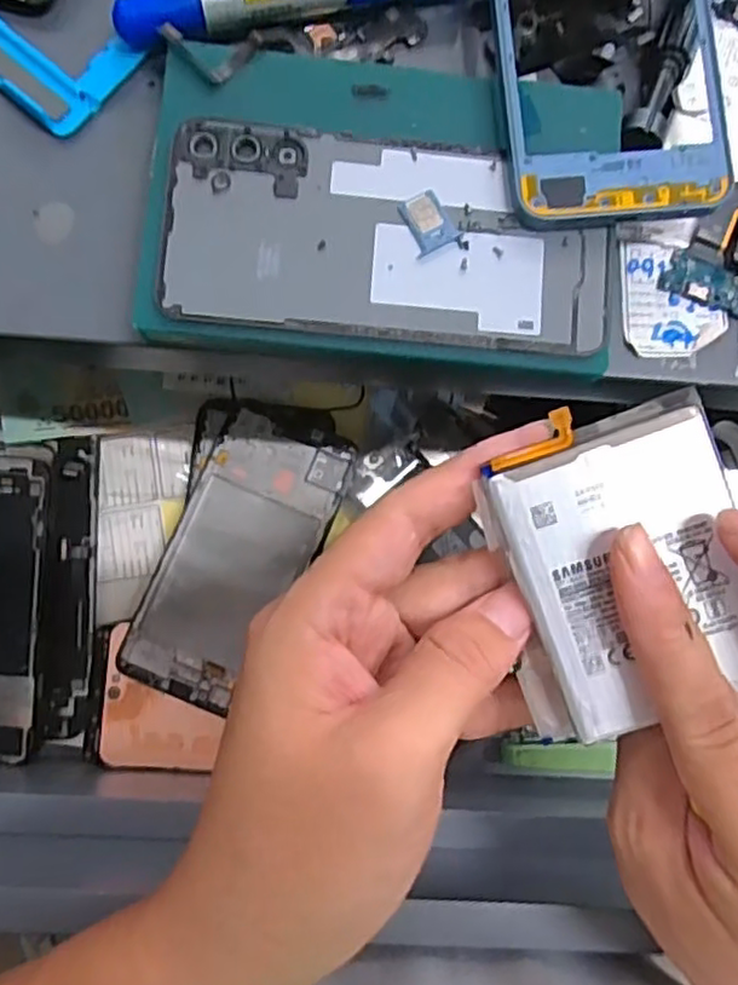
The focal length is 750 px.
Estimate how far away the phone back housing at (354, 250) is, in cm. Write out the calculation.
Edges: (162, 215), (605, 279)
True size ~ 15.6 cm
Size in the image = sqrt((605 - 162)**2 + (279 - 215)**2) = 448 px
Depth = focal length * true size / size in the image = 750 * 15.6 / 448 = 26.1 cm
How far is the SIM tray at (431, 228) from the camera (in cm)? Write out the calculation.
Edges: (417, 194), (441, 249)
True size ~ 2.1 cm
Size in the image = sqrt((441 - 417)**2 + (249 - 194)**2) = 60 px
Depth = focal length * true size / size in the image = 750 * 2.1 / 60 = 26.2 cm
